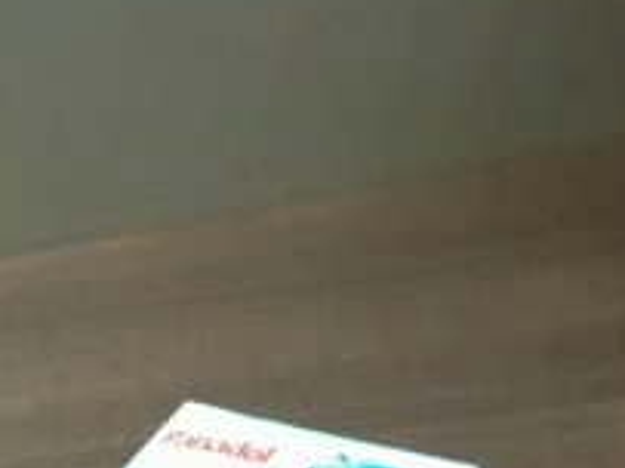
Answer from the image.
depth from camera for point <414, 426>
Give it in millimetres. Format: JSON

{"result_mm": 419}

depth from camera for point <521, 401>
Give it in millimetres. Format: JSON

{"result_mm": 428}

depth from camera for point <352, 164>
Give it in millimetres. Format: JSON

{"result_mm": 635}

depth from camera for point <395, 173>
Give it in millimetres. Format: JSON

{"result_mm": 642}

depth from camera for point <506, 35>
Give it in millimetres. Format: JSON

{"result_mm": 618}

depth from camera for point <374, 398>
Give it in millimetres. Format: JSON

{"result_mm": 439}

